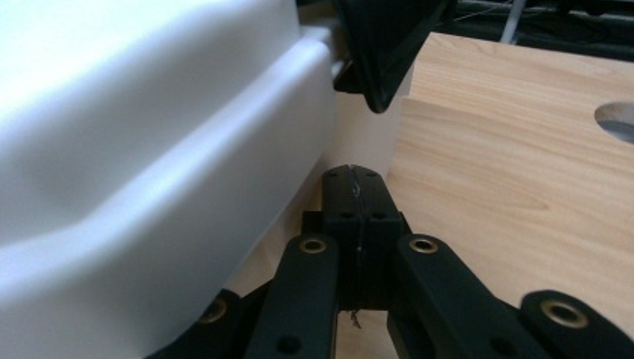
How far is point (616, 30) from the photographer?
54.44 inches

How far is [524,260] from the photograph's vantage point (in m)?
0.165

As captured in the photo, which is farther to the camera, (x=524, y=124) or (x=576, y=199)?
(x=524, y=124)

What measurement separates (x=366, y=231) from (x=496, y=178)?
0.158 m

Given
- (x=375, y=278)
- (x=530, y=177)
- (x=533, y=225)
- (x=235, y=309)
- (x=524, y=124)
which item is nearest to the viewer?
(x=235, y=309)

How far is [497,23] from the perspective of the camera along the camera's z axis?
56.00 inches

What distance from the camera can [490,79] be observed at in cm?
27.3

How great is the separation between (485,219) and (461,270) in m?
0.136

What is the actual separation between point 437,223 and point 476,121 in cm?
10.0

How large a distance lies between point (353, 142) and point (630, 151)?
7.87 inches

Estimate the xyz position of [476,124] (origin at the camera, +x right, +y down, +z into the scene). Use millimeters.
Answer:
(115, -40, 236)

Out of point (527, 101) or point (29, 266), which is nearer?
point (29, 266)

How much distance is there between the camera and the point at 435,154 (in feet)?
0.720

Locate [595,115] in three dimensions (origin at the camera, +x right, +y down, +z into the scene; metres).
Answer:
(0.203, -0.047, 0.237)

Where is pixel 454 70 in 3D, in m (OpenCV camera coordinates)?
(0.120, -0.096, 0.287)

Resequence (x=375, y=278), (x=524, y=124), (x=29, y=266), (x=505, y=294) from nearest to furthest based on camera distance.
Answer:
(x=29, y=266) → (x=375, y=278) → (x=505, y=294) → (x=524, y=124)

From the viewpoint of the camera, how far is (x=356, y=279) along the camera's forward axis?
8.1 centimetres

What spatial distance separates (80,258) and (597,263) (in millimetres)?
209

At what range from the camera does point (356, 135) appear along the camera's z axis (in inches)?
5.19

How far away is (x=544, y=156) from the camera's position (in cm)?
21.1

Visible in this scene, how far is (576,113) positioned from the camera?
236 mm

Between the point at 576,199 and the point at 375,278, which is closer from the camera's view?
the point at 375,278

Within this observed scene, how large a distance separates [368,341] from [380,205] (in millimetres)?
90
